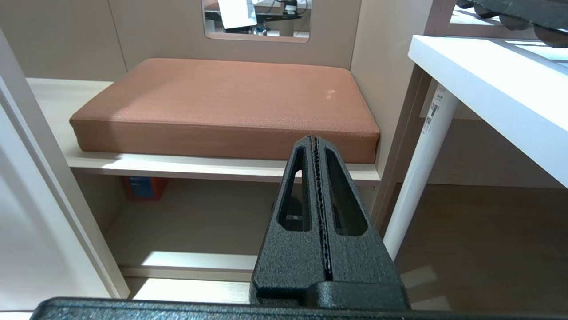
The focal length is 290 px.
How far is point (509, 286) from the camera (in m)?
0.875
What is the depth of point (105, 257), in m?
0.679
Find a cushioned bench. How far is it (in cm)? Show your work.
Location: (230, 104)
Edge pixels: (86, 102), (372, 116)
Apparent span = √((372 - 86)² + (116 - 102)²) = 286 px
Actual span ≈ 64.4 cm
Depth = focal length × actual span / apparent span = 290 × 64.4 / 286 = 65.3 cm
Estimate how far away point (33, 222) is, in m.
0.559
